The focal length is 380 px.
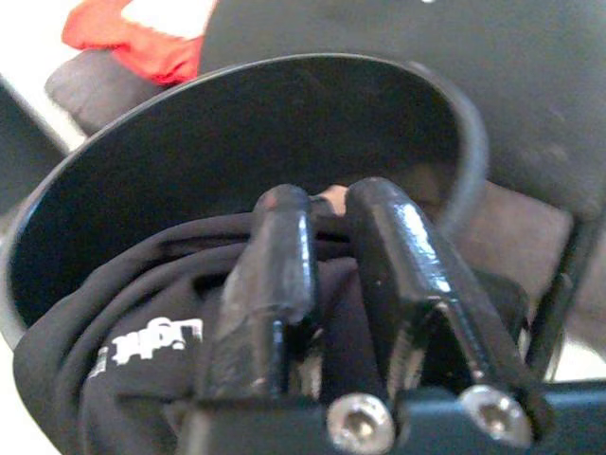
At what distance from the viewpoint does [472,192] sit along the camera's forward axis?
193 millimetres

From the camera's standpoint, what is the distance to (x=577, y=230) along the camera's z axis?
285mm

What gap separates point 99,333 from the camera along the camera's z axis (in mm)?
155

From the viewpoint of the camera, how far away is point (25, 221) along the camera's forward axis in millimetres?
271

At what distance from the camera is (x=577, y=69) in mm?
256

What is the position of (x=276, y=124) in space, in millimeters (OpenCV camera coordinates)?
(-28, -98, 381)

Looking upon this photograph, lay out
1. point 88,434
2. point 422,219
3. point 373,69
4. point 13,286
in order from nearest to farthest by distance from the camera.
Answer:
point 422,219, point 88,434, point 13,286, point 373,69

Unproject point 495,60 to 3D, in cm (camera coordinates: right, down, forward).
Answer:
(14.3, -12.2, 28.6)

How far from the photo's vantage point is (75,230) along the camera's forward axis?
31.3cm

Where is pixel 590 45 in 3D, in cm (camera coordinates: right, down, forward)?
(18.7, -11.5, 25.0)

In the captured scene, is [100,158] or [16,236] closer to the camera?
[16,236]

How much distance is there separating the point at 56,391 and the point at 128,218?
22.6 centimetres

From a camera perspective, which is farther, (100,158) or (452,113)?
(100,158)

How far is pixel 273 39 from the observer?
412 mm

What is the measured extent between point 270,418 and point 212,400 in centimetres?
1.0

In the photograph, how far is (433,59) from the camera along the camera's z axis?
12.30 inches

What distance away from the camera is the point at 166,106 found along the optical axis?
13.84 inches

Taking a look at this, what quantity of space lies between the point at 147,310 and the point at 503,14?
1.005ft

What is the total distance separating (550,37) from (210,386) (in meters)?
0.311

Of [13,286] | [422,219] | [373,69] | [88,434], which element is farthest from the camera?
[373,69]

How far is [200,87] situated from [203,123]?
0.111ft

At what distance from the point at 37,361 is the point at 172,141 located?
24.6cm
